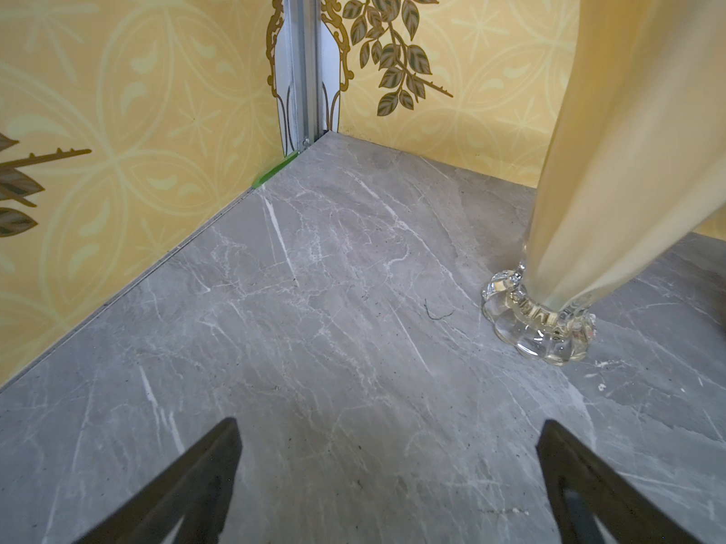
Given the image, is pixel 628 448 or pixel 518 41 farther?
pixel 518 41

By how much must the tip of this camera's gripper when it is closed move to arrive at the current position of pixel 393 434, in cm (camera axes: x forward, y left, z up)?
(9.5, -1.3, -4.7)

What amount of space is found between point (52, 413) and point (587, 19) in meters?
0.351

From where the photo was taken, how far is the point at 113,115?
0.831 feet

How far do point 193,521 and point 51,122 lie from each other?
0.870ft

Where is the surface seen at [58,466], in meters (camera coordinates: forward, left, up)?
(0.175, 0.159, -0.096)

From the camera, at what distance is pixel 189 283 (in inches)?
10.42

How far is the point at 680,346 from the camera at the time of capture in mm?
251

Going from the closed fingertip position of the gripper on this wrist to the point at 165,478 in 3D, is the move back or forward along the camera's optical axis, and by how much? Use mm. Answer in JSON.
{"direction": "back", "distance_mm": 22}

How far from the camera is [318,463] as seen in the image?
179 millimetres

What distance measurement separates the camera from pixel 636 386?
0.221 meters

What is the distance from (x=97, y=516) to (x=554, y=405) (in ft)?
0.885

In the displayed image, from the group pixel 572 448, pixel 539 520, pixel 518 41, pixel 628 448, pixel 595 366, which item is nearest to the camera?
pixel 572 448

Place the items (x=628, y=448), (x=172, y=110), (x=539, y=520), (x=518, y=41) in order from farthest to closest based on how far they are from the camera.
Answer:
(x=518, y=41) > (x=172, y=110) > (x=628, y=448) > (x=539, y=520)

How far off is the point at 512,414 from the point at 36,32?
0.380 meters

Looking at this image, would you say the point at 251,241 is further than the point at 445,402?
Yes

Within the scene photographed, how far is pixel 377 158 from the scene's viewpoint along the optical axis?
0.446 metres

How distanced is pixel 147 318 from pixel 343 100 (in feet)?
1.321

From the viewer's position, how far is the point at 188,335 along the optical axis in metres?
0.231

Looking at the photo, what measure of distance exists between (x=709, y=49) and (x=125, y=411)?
0.321 metres

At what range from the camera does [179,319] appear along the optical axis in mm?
240

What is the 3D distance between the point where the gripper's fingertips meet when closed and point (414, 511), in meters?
0.103

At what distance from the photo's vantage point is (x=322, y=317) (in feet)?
0.816

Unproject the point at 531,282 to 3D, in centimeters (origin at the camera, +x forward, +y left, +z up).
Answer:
(22.3, -12.9, -0.7)

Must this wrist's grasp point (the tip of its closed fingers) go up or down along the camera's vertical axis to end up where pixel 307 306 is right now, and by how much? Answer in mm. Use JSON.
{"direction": "up", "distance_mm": 22}

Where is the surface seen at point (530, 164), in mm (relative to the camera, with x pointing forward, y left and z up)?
(435, -253, 151)

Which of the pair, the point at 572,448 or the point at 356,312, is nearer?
the point at 572,448
